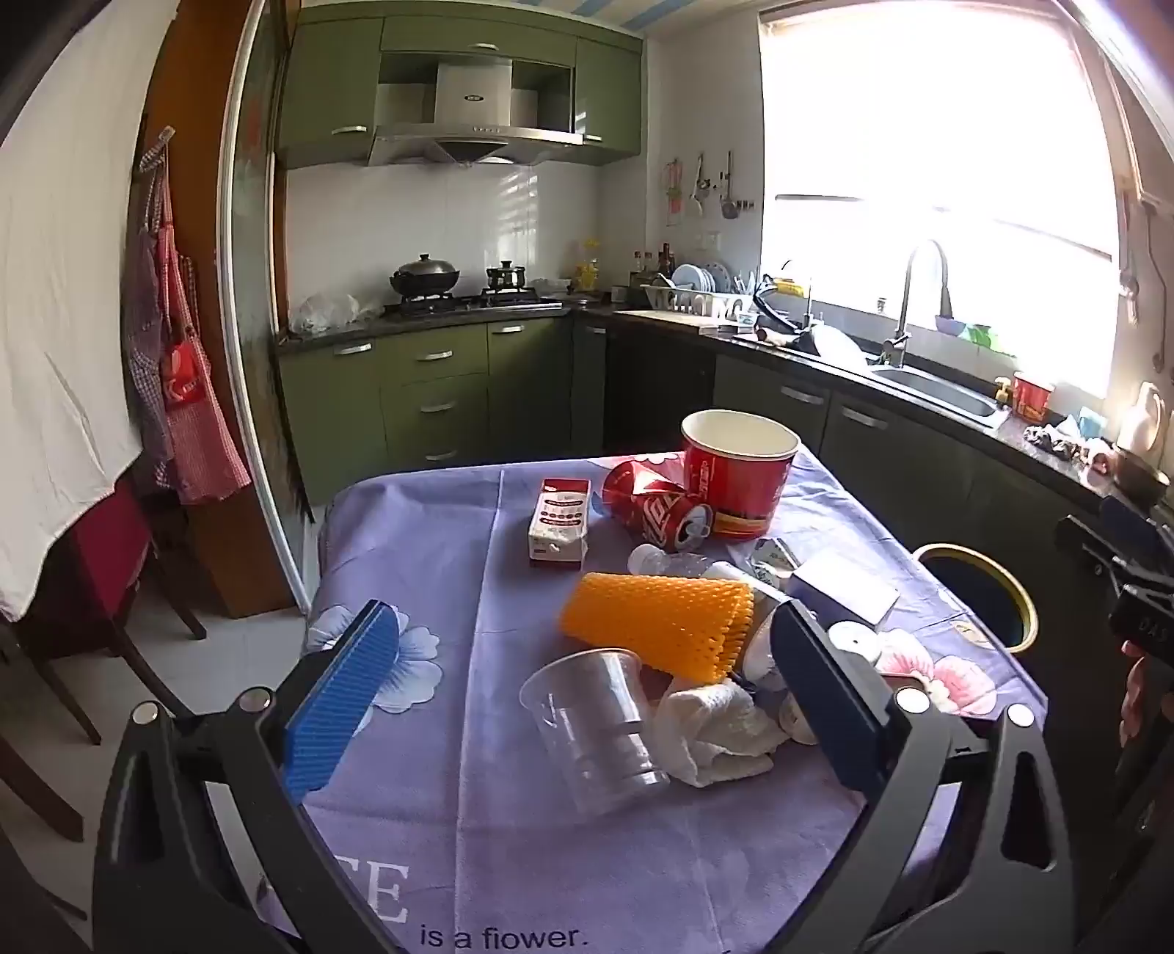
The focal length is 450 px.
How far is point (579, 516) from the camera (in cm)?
44.3
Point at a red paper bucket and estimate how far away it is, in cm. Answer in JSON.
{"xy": [738, 470], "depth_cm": 42.0}
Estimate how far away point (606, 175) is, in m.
2.143
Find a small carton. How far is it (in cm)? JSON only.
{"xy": [560, 522], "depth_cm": 43.7}
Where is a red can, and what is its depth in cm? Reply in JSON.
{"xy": [657, 507], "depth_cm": 42.7}
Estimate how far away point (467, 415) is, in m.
1.888
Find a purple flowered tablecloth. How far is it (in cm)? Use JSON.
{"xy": [470, 845], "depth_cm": 18.7}
